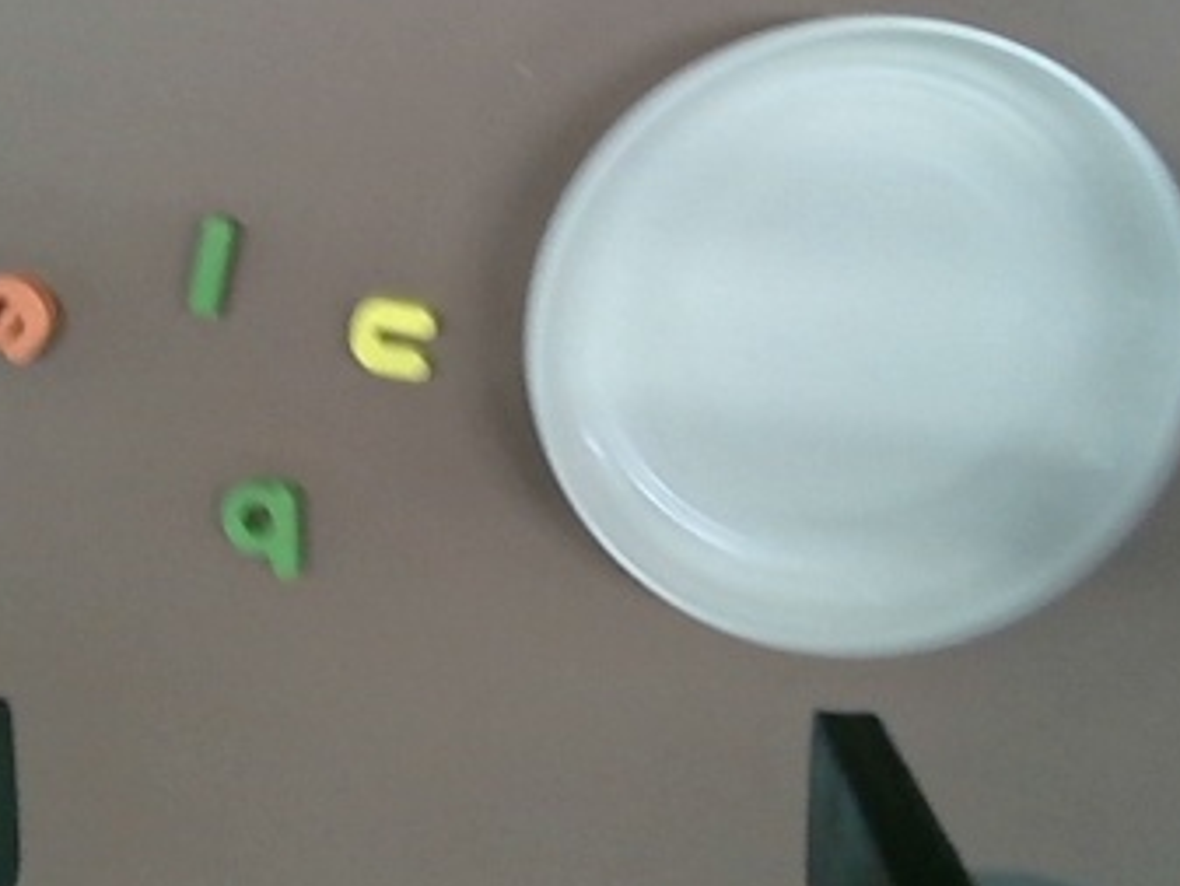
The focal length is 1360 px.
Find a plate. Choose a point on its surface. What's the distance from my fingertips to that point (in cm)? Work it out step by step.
Where the fingertips would meet: at (423, 740), depth: about 16.4 cm
Plate: at (873, 302), depth: about 41.6 cm
Ahead = object depth - fingertip depth = 41.6 - 16.4 = 25.2 cm
Right of the fingertips: about 12.1 cm
Down from the fingertips: about -4.3 cm
Straight-line distance = sqrt(ahead^2 + right^2 + down^2) = sqrt(25.2^2 + 12.1^2 + (-4.3)^2) = 28.3 cm
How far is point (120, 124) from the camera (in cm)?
42.0
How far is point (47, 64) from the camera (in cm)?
41.6
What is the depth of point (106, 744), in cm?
47.7
